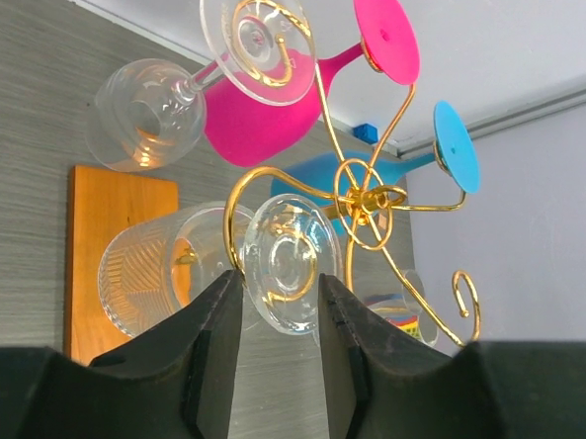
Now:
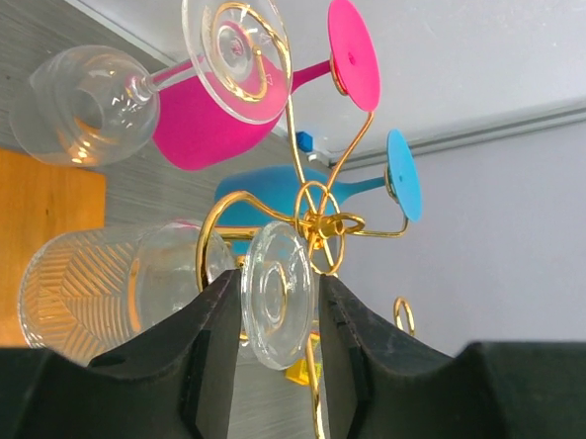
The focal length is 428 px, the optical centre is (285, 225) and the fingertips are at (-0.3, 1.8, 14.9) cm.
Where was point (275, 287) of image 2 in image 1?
[290, 257]
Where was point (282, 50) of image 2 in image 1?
[304, 32]
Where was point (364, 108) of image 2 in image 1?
[402, 82]
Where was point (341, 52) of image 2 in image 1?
[371, 30]
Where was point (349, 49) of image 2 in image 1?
[381, 27]
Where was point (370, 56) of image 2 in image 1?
[405, 30]
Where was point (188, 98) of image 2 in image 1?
[231, 97]
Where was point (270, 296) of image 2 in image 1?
[284, 266]
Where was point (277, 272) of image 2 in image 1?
[290, 242]
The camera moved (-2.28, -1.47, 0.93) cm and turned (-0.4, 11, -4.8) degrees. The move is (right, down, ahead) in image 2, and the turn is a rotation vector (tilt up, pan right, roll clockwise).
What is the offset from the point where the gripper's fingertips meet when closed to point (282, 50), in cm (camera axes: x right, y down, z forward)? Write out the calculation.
In image 1: (304, 32)
Lens distortion: small
Corrected for the turn = (304, 32) rotated by (0.4, -11, 4.8) degrees = (238, 26)
Disparity in x = 238 - 282 = -44 px
Pixels from centre = 238 - 285 = -47 px
Depth = (focal length × move right - pixels from centre × move ahead) / disparity = (428 × (-2.28) - (-47) × 0.93) / (-44) = (-975.84 - (-43.71)) / (-44) = -932.13 / (-44) = 21.2 cm
Right of the camera = (x - centre x) × depth / focal length = (282 - 285) × 21.2 / 428 = -0.1 cm
Down from the camera = (y - centre y) × depth / focal length = (50 - 225) × 21.2 / 428 = -8.7 cm
Offset = (right, down, depth) - fingertips = (-0.1, -8.7, 21.2) - (-0.3, 1.8, 14.9) = (0.2, -10.5, 6.3) cm
Between the fingers? no
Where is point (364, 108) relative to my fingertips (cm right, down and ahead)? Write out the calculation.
In image 1: (402, 82)
Lens distortion: small
Corrected for the turn = (402, 82) rotated by (0.4, -11, 4.8) degrees = (328, 90)
Disparity in x = 328 - 364 = -36 px
Pixels from centre = 328 - 285 = 43 px
Depth = (focal length × move right - pixels from centre × move ahead) / disparity = (428 × (-2.28) - 43 × 0.93) / (-36) = (-975.84 - 39.99) / (-36) = -1015.83 / (-36) = 28.2 cm
Right of the camera = (x - centre x) × depth / focal length = (364 - 285) × 28.2 / 428 = 5.2 cm
Down from the camera = (y - centre y) × depth / focal length = (108 - 225) × 28.2 / 428 = -7.7 cm
Offset = (right, down, depth) - fingertips = (5.2, -7.7, 28.2) - (-0.3, 1.8, 14.9) = (5.5, -9.5, 13.3) cm
Between the fingers? no
